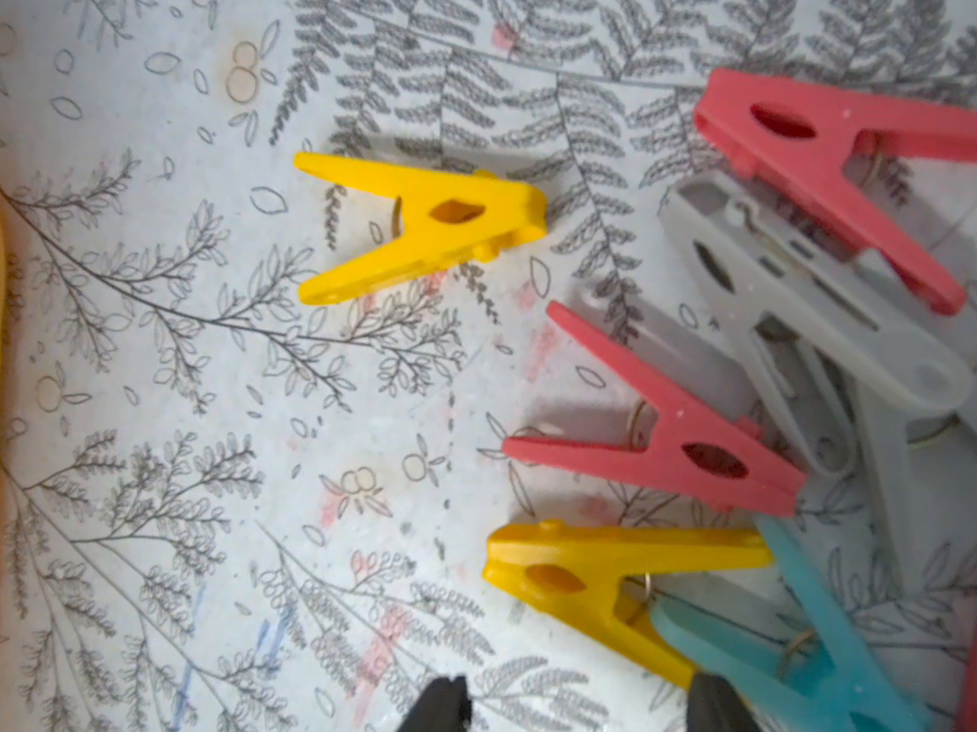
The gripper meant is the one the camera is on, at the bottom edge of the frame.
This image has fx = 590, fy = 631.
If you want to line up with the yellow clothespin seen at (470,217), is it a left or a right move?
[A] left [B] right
A

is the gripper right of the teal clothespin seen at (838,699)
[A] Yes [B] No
B

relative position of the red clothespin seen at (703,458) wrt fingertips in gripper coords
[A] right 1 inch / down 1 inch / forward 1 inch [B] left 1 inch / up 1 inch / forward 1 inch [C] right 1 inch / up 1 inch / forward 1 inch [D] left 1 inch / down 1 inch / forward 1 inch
C

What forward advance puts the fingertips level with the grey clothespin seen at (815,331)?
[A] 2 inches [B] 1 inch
B

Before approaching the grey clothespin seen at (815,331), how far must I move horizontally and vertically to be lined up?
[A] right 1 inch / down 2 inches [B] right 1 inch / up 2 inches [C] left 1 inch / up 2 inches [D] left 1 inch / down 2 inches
B

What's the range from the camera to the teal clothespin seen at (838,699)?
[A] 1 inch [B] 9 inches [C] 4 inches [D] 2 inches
C

